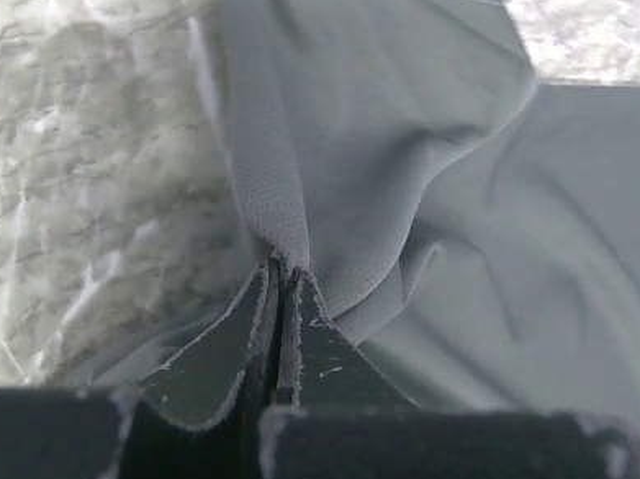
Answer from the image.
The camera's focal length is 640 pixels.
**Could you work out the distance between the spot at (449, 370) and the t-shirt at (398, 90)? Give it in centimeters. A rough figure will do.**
11 cm

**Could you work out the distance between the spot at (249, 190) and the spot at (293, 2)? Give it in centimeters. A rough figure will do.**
8 cm

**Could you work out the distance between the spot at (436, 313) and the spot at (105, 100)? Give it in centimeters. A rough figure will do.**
15 cm

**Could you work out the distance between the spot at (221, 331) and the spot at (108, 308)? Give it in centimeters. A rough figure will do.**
11 cm

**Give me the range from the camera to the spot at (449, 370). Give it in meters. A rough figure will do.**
0.26 m

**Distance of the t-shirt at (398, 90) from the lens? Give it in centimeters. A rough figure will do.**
24 cm

